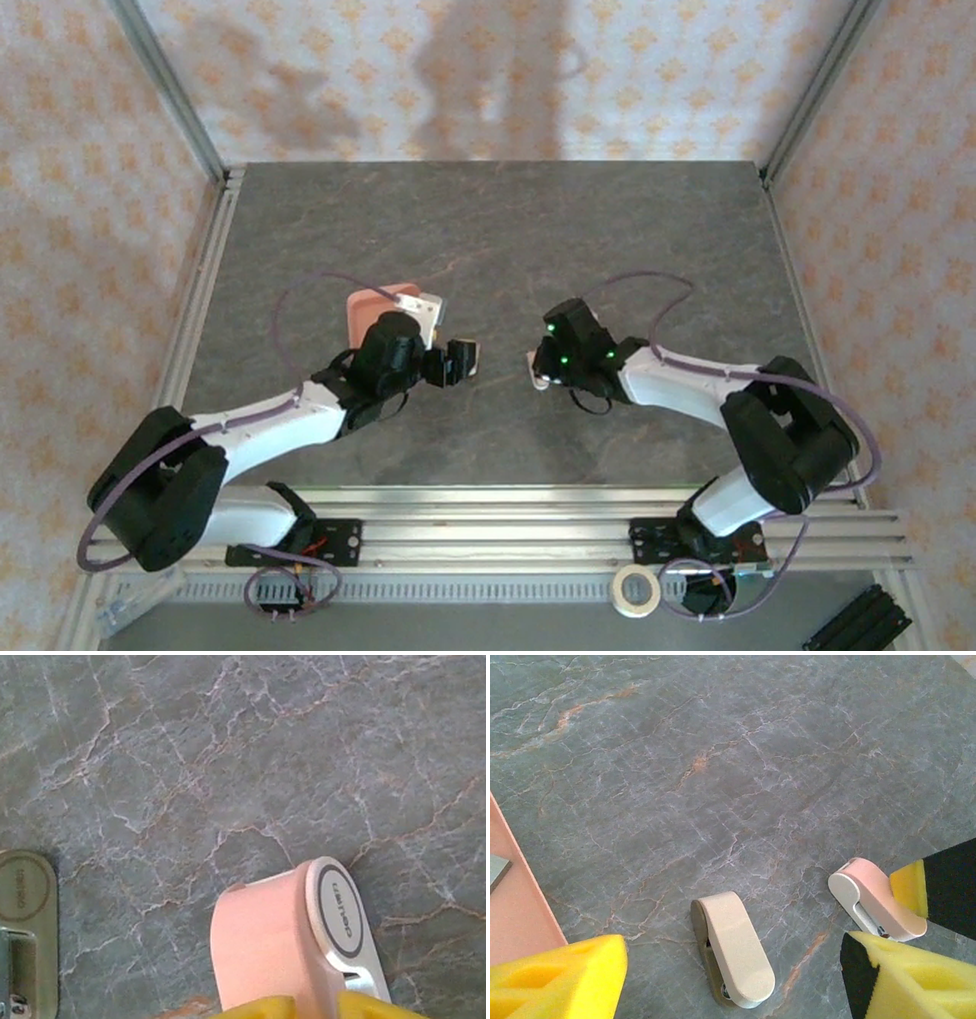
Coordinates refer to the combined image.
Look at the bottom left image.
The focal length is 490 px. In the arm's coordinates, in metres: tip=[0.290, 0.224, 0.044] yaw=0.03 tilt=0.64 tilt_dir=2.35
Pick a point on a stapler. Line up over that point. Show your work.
Stapler: at (266, 937)
Where the gripper would land: (316, 1016)
Gap right in the picture ~ -0.010 m
Gap up in the picture ~ 0.014 m
Picture right, in the arm's axes = (cos(yaw), sin(yaw)) = (cos(0.03), sin(0.03)) = (1.000, 0.030)
Picture up, in the arm's axes = (-sin(yaw), cos(yaw)) = (-0.030, 1.000)
Move = gap right * picture right + gap up * picture up = -0.010 * (1.000, 0.030) + 0.014 * (-0.030, 1.000) = (-0.010, 0.014) m
Goal = tip + move = (0.290, 0.224) + (-0.010, 0.014) = (0.280, 0.238) m
Length of the move = sqrt((-0.010)**2 + 0.014**2) = 0.017 m
Already lined up (within 0.02 m)? 0.017 < 0.02, so yes
